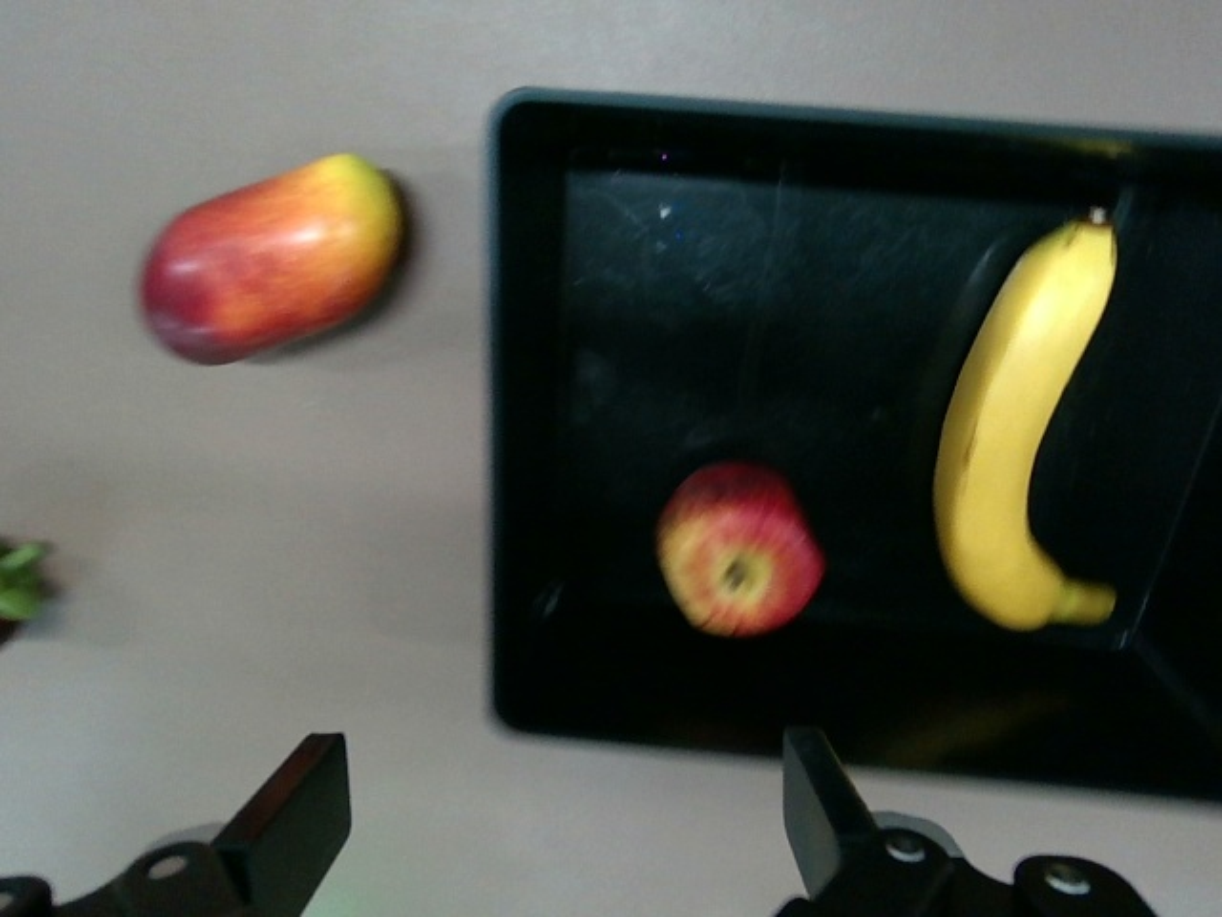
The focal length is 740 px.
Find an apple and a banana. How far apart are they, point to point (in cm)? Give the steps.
Apple: pixel (739, 547), depth ≈ 30.7 cm
Banana: pixel (1012, 449), depth ≈ 31.4 cm
Gap across the image ≈ 12.5 cm
Depth gap = 31.4 - 30.7 = 0.7 cm
Total distance = sqrt(gap across the image^2 + depth gap^2) = sqrt(12.5^2 + 0.7^2) = 12.5 cm
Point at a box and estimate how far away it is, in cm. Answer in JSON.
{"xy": [764, 287], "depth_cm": 33.0}
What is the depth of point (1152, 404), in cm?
33.5
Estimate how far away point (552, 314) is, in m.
0.328
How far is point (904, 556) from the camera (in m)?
0.373
